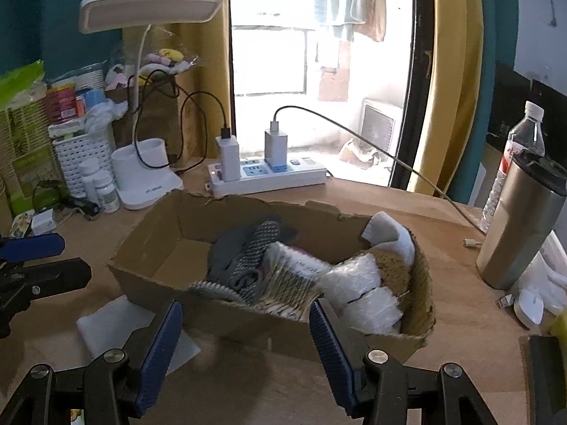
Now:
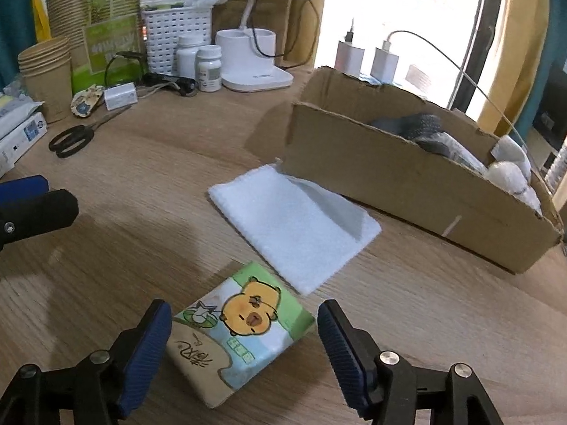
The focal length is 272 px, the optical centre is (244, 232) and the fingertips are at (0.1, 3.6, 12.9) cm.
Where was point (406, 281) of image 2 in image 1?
[216, 398]
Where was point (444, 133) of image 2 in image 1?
[276, 242]
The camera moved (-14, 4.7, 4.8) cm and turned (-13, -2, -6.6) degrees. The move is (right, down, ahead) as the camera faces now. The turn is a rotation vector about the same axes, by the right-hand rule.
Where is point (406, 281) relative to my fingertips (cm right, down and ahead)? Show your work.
In image 1: (216, 398)
Lens distortion: too large to triangulate
Depth: about 15.9 cm
Right of the camera: about 11.1 cm
Down from the camera: about 3.3 cm
From the fingertips = (right, down, depth) - fingertips = (11.1, 3.3, 15.9) - (0.1, 3.6, 12.9) = (11.0, -0.3, 3.0) cm
Is that point where the fingertips would close? no
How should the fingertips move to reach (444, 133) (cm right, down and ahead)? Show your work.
In image 1: (276, 242)
Lens distortion: too large to triangulate
Depth: about 17.9 cm
Right of the camera: about 17.6 cm
Down from the camera: about -8.7 cm
From the fingertips = (right, down, depth) - fingertips = (17.6, -8.7, 17.9) - (0.1, 3.6, 12.9) = (17.5, -12.3, 5.0) cm
Is that point where the fingertips would close? no
